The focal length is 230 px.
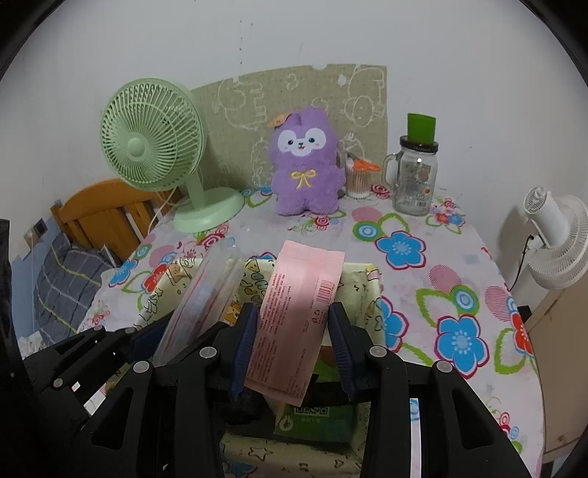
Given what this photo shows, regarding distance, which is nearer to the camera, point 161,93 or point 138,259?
point 161,93

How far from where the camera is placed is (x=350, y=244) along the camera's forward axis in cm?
34.3

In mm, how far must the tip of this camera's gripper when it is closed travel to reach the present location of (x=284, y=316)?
12

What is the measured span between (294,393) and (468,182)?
24.39 inches

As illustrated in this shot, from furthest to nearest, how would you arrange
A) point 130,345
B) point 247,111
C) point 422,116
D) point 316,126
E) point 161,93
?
point 247,111, point 316,126, point 422,116, point 161,93, point 130,345

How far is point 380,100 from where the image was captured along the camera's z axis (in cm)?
37.0

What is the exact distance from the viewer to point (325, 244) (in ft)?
1.155

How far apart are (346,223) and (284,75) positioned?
33.5 cm

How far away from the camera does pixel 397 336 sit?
0.217 metres

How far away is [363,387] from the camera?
0.064 m

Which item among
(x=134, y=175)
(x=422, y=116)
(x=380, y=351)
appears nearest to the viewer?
(x=380, y=351)

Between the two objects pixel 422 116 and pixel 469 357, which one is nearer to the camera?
pixel 469 357

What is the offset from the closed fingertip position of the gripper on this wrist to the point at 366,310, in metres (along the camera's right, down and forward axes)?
(0.054, 0.007, 0.028)

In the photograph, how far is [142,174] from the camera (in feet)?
1.000

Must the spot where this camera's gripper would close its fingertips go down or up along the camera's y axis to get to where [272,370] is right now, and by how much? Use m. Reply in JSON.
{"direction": "down", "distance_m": 0.025}

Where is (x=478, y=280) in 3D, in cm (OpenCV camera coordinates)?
(27.2, 4.1, 24.7)

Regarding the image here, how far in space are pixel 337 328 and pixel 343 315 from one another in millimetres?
10

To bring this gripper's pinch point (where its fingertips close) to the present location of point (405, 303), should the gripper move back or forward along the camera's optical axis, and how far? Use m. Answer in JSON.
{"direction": "forward", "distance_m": 0.118}

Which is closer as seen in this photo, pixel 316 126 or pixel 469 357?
pixel 469 357

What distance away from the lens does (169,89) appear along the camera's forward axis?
0.229 meters

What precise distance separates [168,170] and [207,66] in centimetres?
28.2

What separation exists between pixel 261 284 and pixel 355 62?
1.495 ft

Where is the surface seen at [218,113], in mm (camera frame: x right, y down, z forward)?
(-170, -320, 435)

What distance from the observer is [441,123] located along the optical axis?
36.5cm

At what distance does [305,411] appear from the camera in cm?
12.2

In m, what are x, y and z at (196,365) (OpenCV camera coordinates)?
(-0.034, 0.041, 0.069)

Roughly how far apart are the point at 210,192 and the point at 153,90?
0.298m
